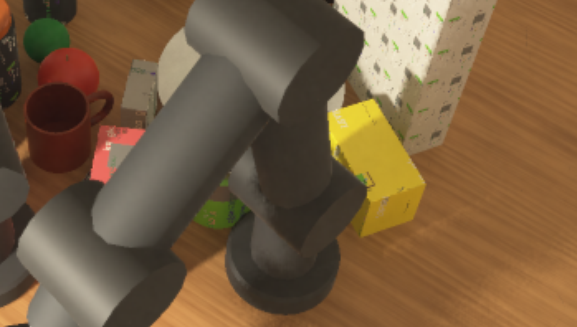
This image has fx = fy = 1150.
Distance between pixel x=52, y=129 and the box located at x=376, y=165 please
About 38cm
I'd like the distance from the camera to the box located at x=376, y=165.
About 127cm
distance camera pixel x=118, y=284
About 86cm
